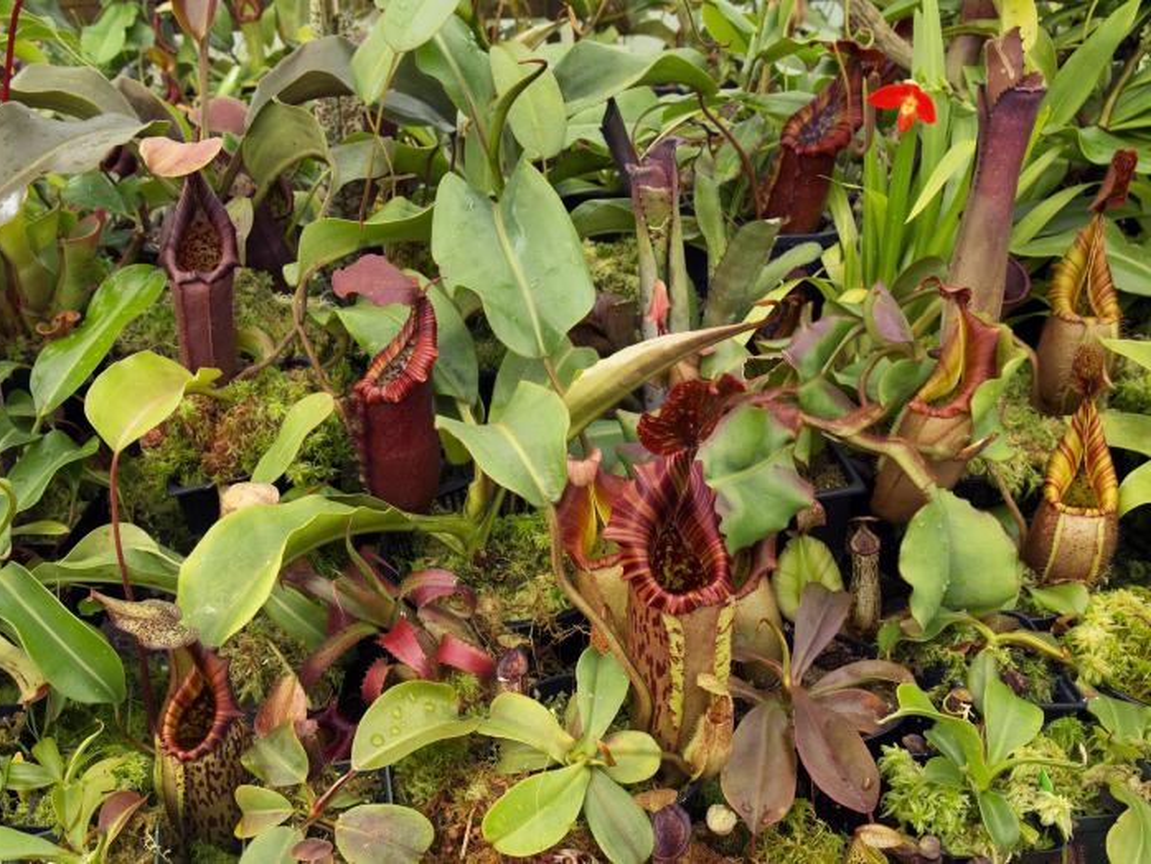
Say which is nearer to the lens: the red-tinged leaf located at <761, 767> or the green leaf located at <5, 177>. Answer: That would be the red-tinged leaf.
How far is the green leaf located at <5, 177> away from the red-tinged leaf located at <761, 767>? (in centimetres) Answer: 64.5 centimetres or so.
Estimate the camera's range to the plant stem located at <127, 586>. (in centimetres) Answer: Roughly 82.3 centimetres.
